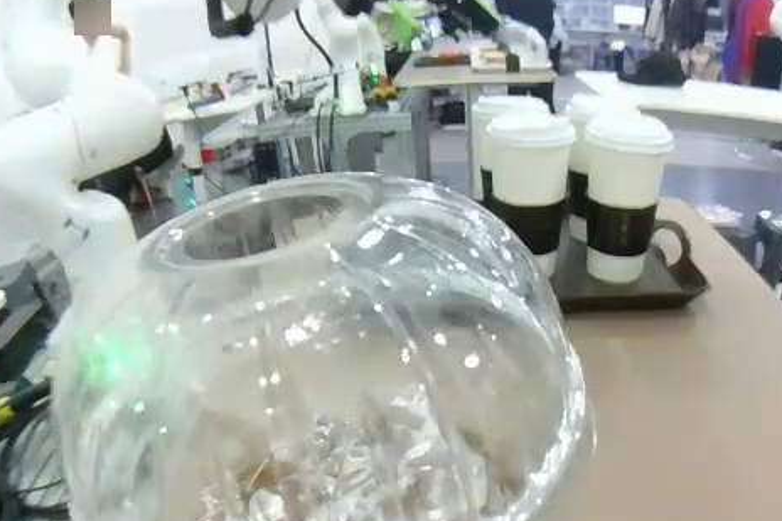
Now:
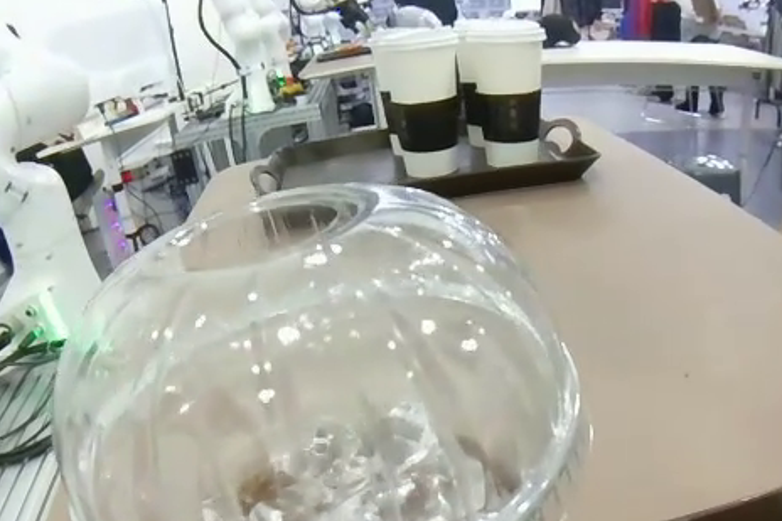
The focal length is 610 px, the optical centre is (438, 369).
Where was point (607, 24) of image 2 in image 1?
[708, 47]
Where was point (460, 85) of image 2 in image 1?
[571, 180]
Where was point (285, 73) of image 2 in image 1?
[380, 70]
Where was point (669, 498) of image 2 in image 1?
out of view
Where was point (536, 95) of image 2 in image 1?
[651, 210]
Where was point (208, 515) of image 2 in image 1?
moved
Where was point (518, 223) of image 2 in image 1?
[614, 372]
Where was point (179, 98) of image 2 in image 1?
[268, 86]
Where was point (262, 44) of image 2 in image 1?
[358, 40]
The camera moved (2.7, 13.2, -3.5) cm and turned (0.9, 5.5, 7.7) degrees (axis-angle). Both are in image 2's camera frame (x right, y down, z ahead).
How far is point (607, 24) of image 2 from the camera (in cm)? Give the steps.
Match in image 1: (708, 47)
Lens distortion: too large to triangulate
Estimated depth ≈ 620.0 cm
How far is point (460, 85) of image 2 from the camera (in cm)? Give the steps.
Match in image 1: (571, 180)
Lens distortion: too large to triangulate
Estimated depth ≈ 66.7 cm
